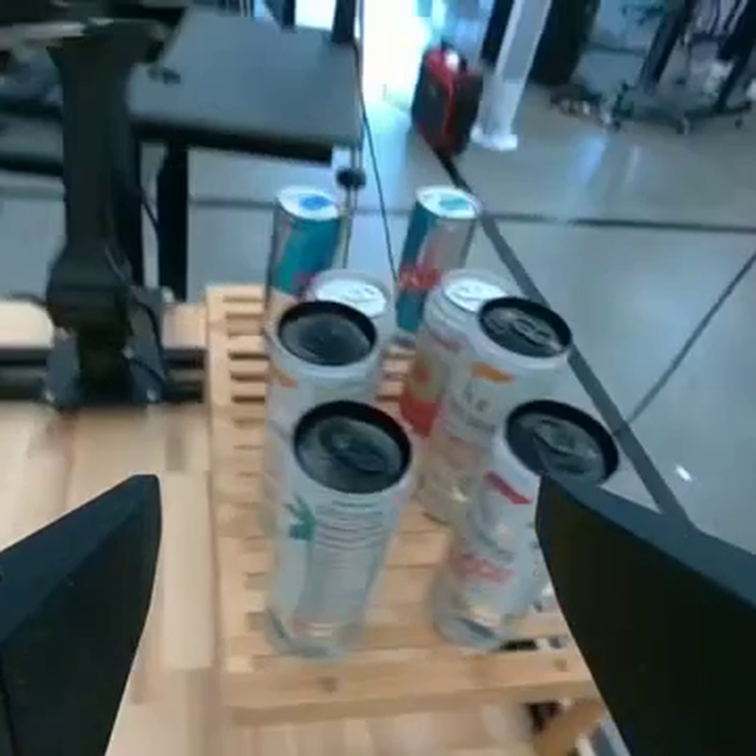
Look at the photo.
Q: How far should I advance the hand so its fingertips are level with the cans located at [341, 494]? In millimeters, please. No need to be exact.
A: 150 mm
